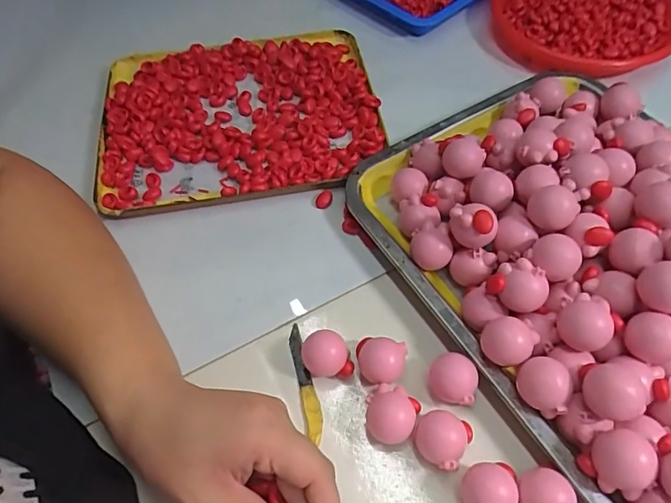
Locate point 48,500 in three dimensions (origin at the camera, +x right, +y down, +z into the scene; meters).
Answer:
(-0.130, 0.113, 0.217)

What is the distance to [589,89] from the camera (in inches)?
16.55

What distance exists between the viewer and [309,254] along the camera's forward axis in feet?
1.22

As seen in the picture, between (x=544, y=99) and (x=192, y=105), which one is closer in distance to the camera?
(x=544, y=99)

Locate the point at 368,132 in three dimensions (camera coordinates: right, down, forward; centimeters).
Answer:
(3.0, -10.7, 42.7)

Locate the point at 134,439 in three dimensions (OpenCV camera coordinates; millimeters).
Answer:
(-101, 95, 240)

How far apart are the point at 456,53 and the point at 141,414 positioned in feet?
1.44

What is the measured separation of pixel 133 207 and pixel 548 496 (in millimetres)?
351

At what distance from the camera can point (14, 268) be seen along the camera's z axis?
0.951 feet

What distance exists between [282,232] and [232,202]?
0.05 meters

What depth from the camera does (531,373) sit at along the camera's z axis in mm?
272

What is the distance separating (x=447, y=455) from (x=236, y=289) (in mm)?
186

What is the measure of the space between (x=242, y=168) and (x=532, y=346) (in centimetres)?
26.9

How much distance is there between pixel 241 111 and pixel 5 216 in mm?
233

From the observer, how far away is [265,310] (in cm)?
34.9

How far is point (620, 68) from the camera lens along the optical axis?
451mm

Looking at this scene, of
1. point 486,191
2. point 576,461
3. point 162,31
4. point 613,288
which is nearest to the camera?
point 576,461

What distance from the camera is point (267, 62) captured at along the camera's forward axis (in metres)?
0.49

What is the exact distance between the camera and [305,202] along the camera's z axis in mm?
396

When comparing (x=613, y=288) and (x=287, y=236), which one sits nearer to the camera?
(x=613, y=288)

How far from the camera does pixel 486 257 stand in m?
0.33

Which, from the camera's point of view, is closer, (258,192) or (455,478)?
(455,478)

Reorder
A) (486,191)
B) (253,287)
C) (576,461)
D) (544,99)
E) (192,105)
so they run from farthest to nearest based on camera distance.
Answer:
(192,105) > (544,99) > (253,287) > (486,191) > (576,461)
